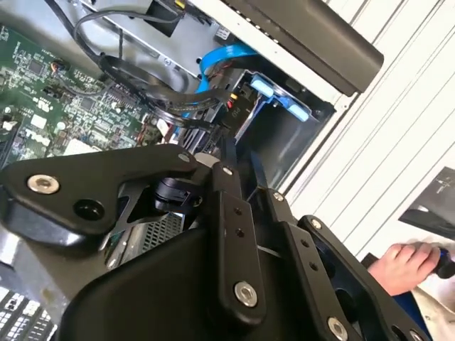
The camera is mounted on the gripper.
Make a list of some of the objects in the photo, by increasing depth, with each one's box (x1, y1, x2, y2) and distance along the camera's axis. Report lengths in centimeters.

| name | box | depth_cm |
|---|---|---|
| blue flat cable | [182, 44, 257, 117] | 18.3 |
| blue drive bracket | [250, 75, 311, 122] | 19.8 |
| green circuit board | [0, 24, 160, 166] | 30.9 |

